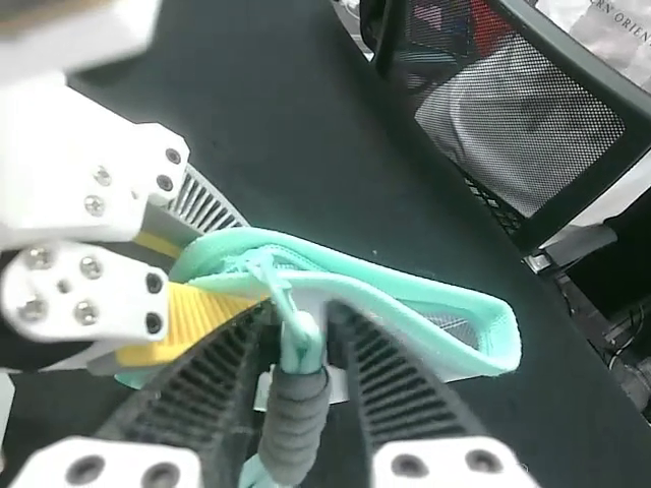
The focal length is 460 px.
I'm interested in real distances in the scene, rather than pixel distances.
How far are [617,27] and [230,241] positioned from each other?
2.125ft

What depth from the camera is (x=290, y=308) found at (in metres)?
0.123

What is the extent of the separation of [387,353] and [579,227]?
2.455ft

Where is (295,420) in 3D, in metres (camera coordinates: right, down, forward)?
(-0.006, 0.047, 0.120)

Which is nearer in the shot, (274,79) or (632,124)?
(632,124)

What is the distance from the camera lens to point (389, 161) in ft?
1.737

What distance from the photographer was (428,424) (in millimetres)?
84

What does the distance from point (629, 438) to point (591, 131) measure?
1.018ft

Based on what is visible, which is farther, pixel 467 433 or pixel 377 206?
pixel 377 206

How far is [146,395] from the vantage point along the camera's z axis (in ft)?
0.287

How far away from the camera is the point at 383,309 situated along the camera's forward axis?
0.142 m

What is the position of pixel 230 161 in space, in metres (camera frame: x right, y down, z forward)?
(-0.087, -0.074, 0.450)

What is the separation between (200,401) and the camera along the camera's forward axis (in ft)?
0.293

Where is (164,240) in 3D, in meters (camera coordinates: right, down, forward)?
(-0.055, 0.001, 0.165)

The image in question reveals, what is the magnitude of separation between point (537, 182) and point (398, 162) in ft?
0.623

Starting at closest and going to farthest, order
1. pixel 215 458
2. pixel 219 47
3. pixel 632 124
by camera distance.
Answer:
pixel 215 458
pixel 632 124
pixel 219 47

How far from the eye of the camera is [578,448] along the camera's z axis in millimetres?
400

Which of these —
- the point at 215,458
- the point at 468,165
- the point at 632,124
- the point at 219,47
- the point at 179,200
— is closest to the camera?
the point at 215,458

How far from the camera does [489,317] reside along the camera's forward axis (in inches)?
6.91

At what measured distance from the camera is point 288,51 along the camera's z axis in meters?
0.584

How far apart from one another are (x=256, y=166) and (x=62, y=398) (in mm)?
259

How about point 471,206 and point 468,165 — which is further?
point 468,165

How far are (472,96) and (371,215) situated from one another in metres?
0.250
